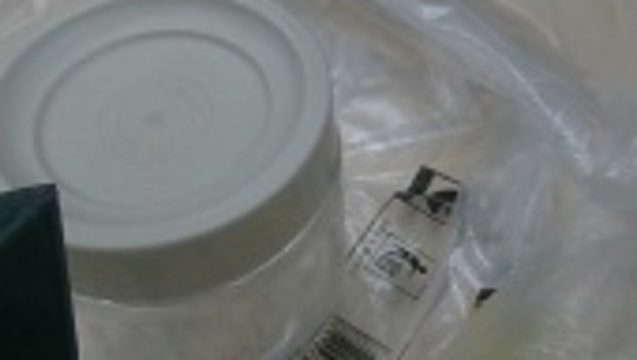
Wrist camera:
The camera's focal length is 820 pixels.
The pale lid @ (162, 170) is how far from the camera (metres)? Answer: 0.172
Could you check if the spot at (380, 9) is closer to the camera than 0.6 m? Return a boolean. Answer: true
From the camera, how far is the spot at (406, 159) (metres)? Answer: 0.270
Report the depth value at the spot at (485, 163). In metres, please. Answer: 0.265
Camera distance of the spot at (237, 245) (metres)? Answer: 0.162
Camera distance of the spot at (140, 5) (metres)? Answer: 0.199
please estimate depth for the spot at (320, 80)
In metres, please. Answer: 0.177
